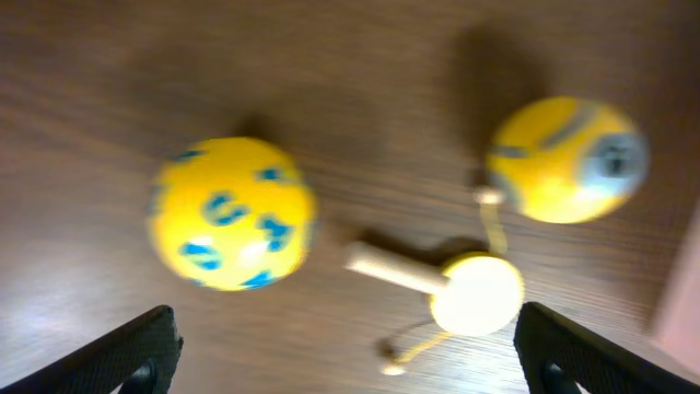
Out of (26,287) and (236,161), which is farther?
(26,287)

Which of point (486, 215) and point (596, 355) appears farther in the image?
point (486, 215)

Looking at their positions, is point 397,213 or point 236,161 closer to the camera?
point 236,161

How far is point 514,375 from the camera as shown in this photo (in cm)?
22.5

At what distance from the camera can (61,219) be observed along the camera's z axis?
0.18m

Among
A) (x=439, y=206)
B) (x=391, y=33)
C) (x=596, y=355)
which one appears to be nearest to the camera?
(x=596, y=355)

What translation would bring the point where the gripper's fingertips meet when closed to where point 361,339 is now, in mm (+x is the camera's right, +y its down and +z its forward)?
(7, 51, 116)

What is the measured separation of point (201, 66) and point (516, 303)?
0.21m

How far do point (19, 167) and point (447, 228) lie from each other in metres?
0.23

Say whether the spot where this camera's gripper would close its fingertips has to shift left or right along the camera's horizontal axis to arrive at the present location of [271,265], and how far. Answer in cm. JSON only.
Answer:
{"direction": "left", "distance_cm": 2.9}

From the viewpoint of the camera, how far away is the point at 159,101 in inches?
6.93

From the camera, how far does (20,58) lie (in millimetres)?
167

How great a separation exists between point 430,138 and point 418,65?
38 mm

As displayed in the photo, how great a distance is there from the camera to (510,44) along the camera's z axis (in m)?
0.18

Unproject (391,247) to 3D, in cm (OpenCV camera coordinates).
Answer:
(2.2, 2.8, 20.1)

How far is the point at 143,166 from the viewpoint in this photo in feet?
0.60

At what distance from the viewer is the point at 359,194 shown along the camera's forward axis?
0.19 metres

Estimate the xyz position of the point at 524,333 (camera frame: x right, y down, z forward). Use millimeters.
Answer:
(46, 36, 93)

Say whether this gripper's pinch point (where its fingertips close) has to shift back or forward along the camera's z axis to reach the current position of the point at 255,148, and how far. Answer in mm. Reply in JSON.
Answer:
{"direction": "forward", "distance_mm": 45}

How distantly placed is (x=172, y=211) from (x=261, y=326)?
0.347 ft

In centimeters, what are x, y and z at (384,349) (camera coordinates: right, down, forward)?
(2.0, 9.1, 21.4)

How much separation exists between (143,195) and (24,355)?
11.6cm

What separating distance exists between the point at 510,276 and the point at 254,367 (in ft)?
0.52

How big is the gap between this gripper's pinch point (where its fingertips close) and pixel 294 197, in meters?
0.06

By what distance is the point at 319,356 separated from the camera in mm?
211

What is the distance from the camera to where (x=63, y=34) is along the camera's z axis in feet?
0.55

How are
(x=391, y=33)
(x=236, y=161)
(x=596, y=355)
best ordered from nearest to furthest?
(x=596, y=355) < (x=236, y=161) < (x=391, y=33)
